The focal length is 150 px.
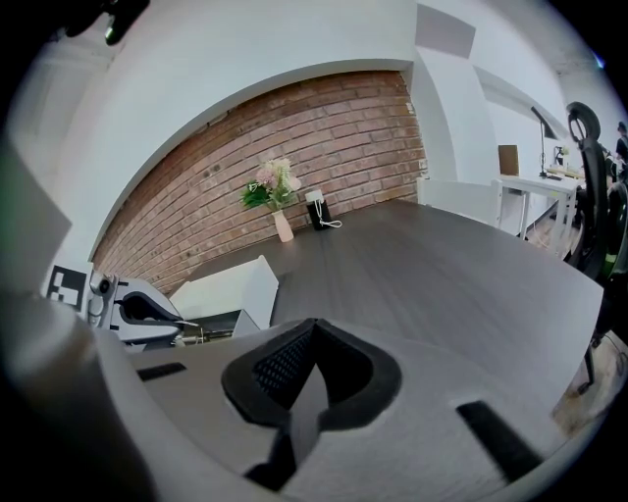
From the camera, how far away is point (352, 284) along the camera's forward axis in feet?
0.859

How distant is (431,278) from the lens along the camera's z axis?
0.204 metres

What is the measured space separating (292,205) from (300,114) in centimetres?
43.8

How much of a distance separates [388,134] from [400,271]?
703mm

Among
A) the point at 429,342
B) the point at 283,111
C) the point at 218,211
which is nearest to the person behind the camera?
the point at 429,342

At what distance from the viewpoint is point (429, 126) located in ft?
1.613

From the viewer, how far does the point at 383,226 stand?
0.442 metres

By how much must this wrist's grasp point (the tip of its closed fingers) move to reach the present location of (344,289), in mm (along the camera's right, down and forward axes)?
(60, 26, 151)

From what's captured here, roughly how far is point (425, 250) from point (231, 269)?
0.430 m

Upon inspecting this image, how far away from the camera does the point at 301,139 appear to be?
590 millimetres

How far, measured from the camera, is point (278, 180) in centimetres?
47.1

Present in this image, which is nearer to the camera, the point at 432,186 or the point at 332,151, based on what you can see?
the point at 432,186

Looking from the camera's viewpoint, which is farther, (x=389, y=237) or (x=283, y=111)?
(x=283, y=111)

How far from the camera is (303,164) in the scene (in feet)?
2.080

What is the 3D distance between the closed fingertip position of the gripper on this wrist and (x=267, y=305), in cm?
16.8

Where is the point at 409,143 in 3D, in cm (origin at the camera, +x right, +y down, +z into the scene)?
(47.9, -52.2, 59.0)

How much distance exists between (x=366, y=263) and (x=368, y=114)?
717 mm

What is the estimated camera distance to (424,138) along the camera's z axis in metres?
0.562

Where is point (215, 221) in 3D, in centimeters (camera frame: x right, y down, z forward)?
(-55.0, -13.6, 71.6)

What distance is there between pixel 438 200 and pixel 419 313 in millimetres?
506

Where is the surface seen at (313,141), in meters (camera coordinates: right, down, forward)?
(-0.010, -0.477, 0.595)

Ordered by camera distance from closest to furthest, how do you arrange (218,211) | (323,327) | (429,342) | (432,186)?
(323,327) → (429,342) → (432,186) → (218,211)

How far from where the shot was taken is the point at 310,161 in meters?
0.630

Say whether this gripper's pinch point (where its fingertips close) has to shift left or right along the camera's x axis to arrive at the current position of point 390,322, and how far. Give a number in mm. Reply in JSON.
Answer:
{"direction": "right", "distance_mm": 105}

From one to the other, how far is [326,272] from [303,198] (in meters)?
0.475

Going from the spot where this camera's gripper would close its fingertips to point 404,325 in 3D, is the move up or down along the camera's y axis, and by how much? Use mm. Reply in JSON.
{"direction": "down", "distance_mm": 48}

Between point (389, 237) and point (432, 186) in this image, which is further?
point (432, 186)
